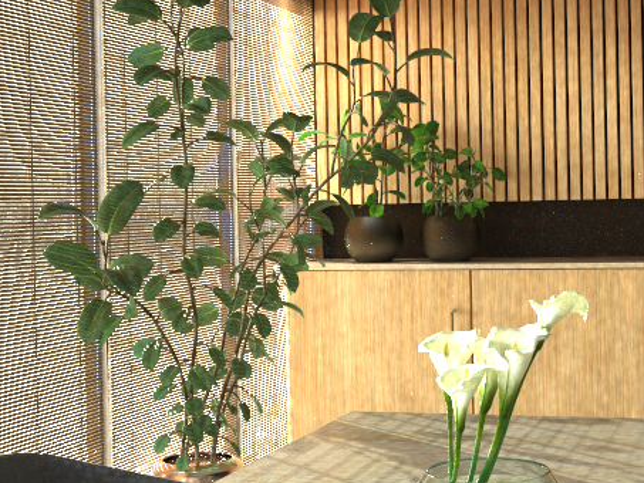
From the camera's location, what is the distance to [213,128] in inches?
271

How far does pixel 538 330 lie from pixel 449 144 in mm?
6021

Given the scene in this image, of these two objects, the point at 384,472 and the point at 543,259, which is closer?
the point at 384,472

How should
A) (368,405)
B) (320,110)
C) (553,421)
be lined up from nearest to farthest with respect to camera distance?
(553,421) → (368,405) → (320,110)

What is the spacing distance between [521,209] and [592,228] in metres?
0.48

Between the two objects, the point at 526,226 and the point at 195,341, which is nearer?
the point at 195,341

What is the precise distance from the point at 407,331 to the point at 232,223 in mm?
1297

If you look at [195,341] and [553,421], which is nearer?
[553,421]

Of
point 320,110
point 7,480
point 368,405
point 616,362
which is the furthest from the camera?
point 320,110

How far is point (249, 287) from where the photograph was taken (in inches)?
226

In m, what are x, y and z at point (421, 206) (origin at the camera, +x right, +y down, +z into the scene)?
(0.67, -0.23, 8.38)

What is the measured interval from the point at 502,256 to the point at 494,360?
6.08 meters

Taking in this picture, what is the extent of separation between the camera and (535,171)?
311 inches

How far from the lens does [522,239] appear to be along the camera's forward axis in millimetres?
8154

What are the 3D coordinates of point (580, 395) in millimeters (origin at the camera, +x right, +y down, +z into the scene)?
(1505, 898, 7260)

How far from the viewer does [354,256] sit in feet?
25.9

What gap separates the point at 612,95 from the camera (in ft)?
25.4

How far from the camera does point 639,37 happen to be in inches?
302

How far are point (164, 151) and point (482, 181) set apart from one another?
2644mm

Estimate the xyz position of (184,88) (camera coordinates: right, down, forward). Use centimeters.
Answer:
(-61, -68, 562)

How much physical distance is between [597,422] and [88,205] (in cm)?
265

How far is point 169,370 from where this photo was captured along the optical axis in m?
5.80

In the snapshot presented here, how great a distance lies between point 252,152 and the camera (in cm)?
739
